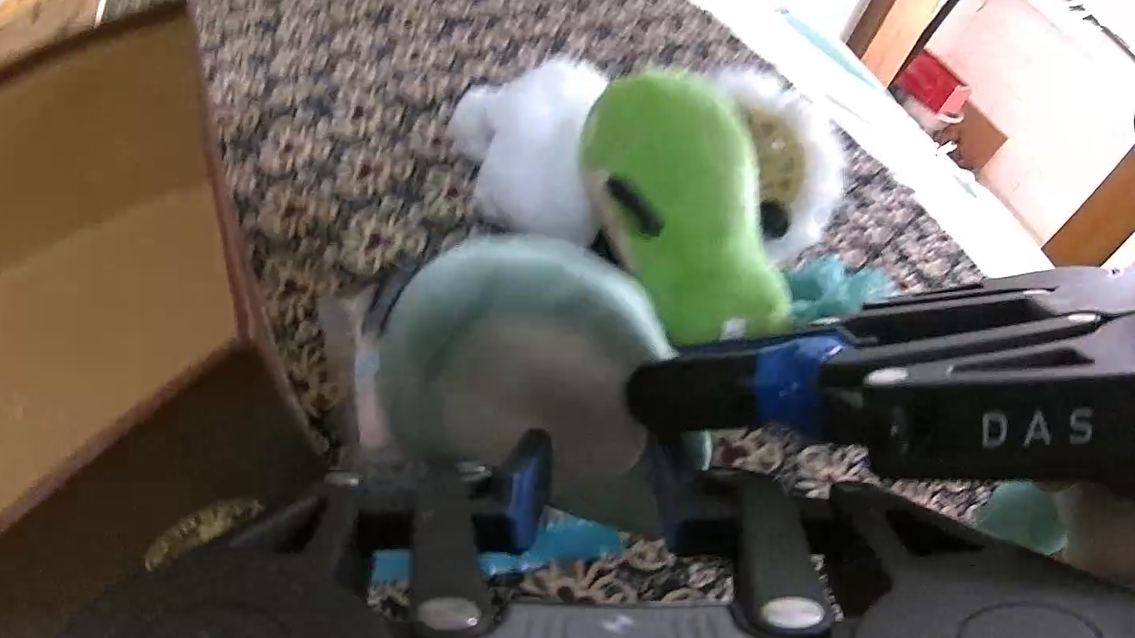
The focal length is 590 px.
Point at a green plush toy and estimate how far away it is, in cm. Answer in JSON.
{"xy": [668, 163], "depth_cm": 22.6}
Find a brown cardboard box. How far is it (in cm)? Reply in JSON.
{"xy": [184, 432], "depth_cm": 9.7}
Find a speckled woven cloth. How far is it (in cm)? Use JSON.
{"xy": [341, 53], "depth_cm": 35.0}
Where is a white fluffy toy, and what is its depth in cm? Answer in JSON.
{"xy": [520, 128], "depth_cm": 26.4}
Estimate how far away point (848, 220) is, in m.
0.390
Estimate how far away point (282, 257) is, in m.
0.245
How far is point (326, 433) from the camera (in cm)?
20.5
